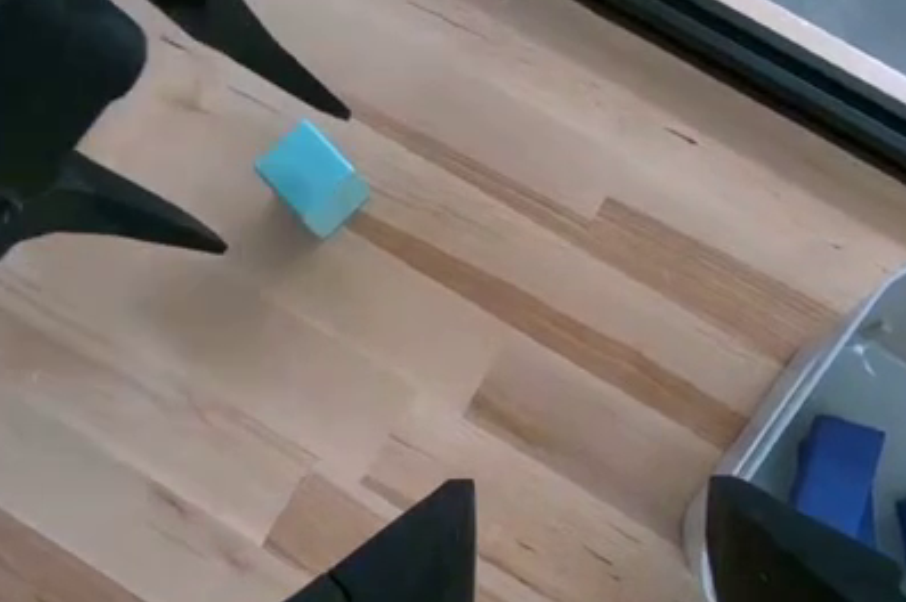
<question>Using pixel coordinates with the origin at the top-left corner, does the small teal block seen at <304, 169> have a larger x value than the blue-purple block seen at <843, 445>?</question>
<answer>no</answer>
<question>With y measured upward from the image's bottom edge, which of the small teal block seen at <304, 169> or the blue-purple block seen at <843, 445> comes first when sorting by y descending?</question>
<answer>the small teal block</answer>
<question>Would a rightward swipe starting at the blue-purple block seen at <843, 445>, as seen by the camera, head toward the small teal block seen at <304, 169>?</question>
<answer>no</answer>
